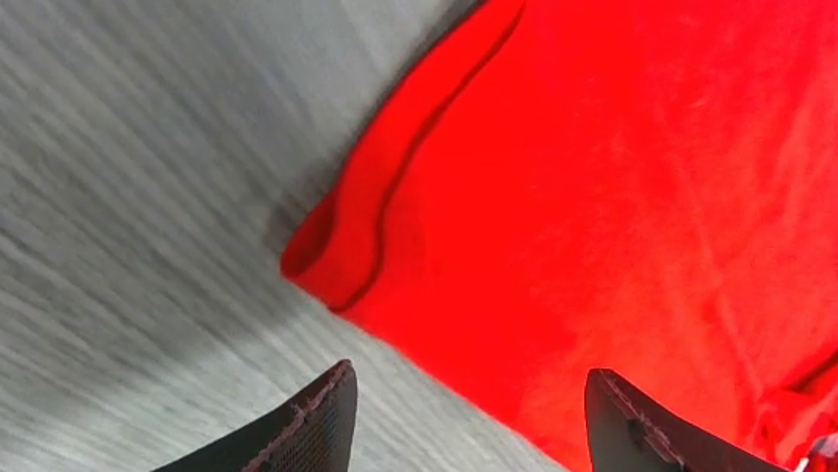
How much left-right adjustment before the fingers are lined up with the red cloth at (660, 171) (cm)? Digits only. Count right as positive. 7.1
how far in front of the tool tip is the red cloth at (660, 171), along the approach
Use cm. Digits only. 10.8
